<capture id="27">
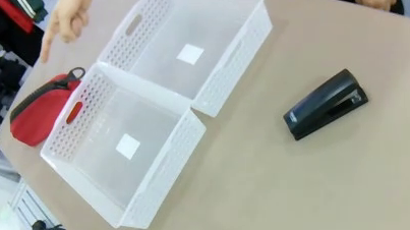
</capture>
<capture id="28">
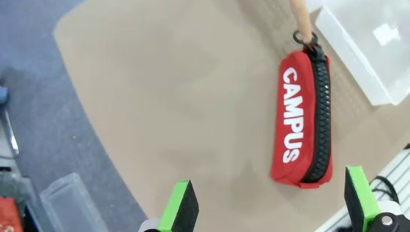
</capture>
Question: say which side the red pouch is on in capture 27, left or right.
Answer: Left.

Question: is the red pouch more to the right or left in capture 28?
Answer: Right.

